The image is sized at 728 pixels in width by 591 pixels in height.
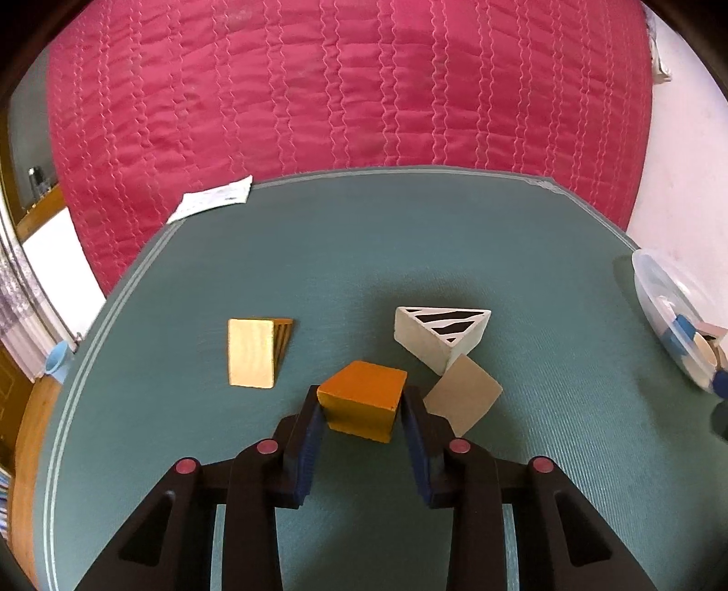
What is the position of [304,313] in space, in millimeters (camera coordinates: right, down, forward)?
(-43, 13, 203)

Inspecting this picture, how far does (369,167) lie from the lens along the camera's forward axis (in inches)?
18.64

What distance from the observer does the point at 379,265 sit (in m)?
0.244

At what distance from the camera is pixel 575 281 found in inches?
8.80

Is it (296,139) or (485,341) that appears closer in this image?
(485,341)

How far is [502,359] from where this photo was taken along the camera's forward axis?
0.164 metres

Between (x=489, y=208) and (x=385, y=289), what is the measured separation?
0.742ft

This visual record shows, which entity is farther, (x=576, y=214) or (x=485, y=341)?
(x=576, y=214)

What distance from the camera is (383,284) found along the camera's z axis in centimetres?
22.4

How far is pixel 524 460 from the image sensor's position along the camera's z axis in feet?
0.364

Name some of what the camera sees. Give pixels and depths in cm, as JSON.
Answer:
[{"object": "orange block", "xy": [364, 397], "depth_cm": 9.9}, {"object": "bench", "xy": [570, 455], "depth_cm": 10.7}, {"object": "grey block", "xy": [465, 394], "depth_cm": 12.8}]

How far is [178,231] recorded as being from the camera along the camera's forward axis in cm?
34.5

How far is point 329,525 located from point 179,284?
256mm

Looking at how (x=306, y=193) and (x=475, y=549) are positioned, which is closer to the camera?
(x=475, y=549)

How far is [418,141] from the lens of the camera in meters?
0.490

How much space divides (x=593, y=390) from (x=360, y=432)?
0.527 ft

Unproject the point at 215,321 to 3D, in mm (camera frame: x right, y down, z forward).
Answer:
(-117, 19, 201)

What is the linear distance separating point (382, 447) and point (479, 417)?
51 mm
